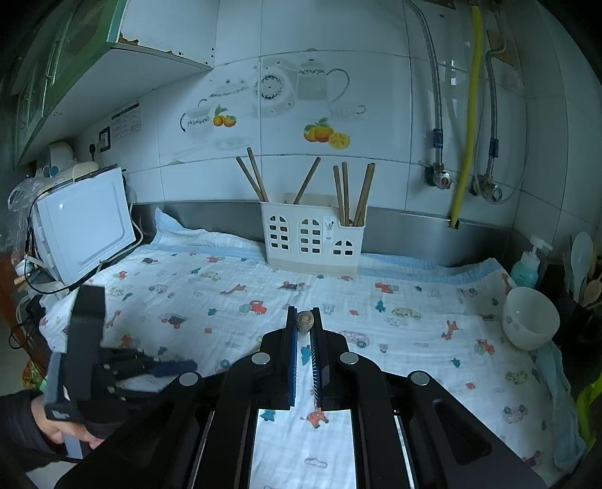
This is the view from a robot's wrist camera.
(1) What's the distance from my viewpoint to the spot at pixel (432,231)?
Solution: 0.458 metres.
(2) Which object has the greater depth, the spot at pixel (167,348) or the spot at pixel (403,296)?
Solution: The spot at pixel (403,296).
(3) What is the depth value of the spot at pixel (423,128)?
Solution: 0.385 metres.
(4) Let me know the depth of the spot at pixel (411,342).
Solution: 0.292 metres.
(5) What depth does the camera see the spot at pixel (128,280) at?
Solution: 0.426 metres.
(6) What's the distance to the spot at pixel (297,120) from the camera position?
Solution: 0.438 metres.
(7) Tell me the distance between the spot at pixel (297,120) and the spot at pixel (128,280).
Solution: 0.525 metres.
